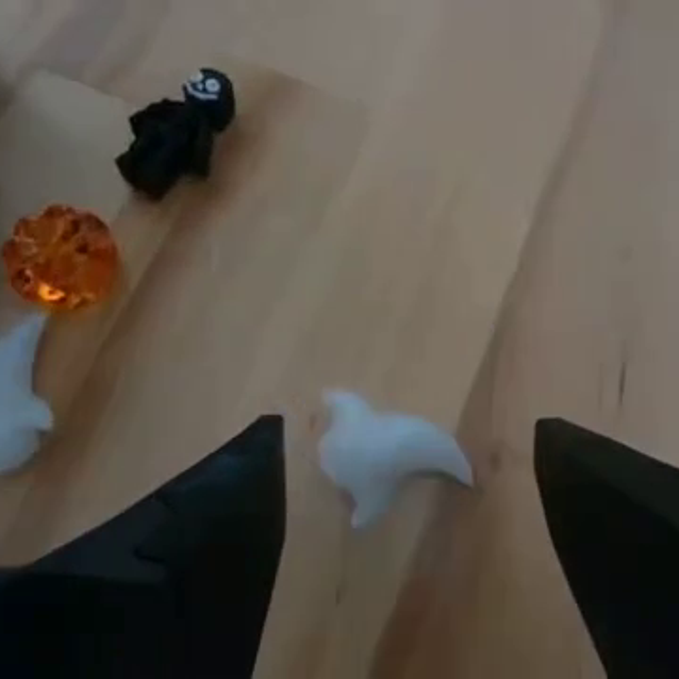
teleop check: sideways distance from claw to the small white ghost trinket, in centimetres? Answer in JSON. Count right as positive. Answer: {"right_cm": -0.6}
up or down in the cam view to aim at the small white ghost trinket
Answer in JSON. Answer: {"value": "down"}
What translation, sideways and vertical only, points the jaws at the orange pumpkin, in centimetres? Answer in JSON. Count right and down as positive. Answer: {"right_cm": -7.8, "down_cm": -2.8}
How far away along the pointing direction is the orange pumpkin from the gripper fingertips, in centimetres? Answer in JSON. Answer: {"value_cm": 3.4}
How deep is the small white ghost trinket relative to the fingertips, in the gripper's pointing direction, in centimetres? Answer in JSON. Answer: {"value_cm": 1.7}
